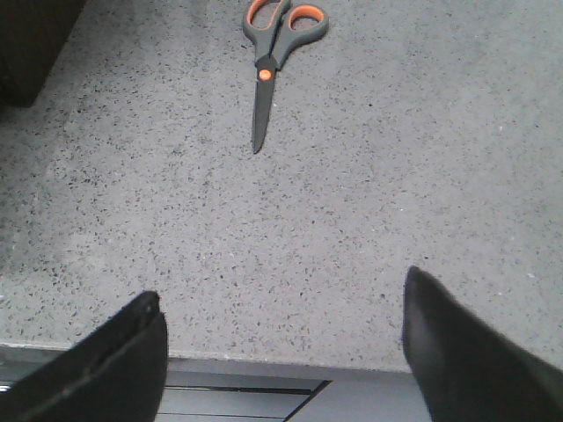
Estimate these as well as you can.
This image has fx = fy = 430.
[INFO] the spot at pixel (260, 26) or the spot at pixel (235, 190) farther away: The spot at pixel (260, 26).
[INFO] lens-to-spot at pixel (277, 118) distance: 35.2 cm.
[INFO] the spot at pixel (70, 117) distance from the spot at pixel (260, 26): 19.1 cm.
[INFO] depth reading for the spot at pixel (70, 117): 32.5 cm.
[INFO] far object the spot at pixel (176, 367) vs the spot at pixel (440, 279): The spot at pixel (440, 279).
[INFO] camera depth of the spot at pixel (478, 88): 40.0 cm.
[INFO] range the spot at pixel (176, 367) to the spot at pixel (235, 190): 12.2 cm.
